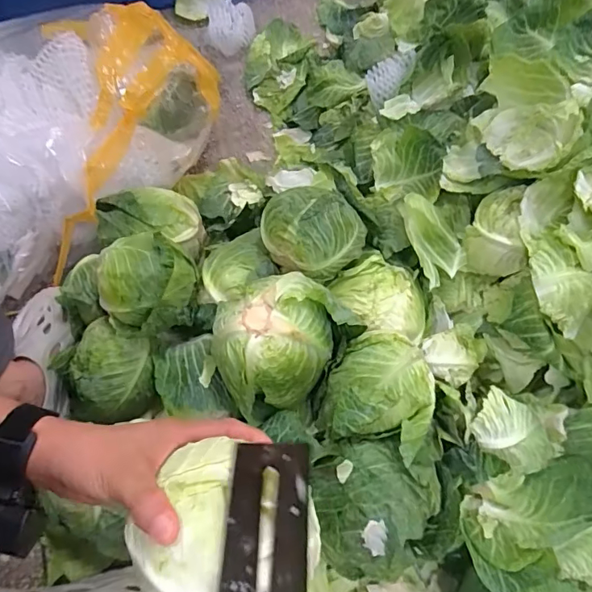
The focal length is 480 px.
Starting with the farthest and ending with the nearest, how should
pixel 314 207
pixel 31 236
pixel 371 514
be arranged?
pixel 31 236 > pixel 314 207 > pixel 371 514

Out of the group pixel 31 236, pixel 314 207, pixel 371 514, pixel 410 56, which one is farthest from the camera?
pixel 410 56

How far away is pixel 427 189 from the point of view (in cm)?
70.3

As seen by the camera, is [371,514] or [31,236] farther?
[31,236]

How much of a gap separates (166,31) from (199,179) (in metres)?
0.237

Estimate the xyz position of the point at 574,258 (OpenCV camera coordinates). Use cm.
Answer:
(32.0, -4.3, 56.2)

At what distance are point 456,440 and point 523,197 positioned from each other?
0.308 meters

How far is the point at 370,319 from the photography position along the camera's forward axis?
23.87 inches

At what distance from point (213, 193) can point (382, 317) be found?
0.413 meters

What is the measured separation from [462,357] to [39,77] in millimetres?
751

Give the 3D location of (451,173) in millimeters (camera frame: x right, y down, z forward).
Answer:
(223, -176, 698)

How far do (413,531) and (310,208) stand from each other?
1.241ft

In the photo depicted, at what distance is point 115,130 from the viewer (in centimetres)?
68.8

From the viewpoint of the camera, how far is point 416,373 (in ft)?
1.767

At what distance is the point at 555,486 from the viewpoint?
0.596 meters

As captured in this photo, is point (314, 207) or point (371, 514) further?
point (314, 207)

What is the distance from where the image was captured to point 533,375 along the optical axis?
0.635m

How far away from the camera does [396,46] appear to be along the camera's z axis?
2.865ft

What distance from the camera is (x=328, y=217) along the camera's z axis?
0.574m

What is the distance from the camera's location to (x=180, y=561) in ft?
0.941

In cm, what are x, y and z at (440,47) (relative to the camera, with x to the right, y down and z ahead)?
(22.4, -38.4, 74.9)

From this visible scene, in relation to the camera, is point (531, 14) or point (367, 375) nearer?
point (367, 375)

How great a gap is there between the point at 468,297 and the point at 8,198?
26.09 inches
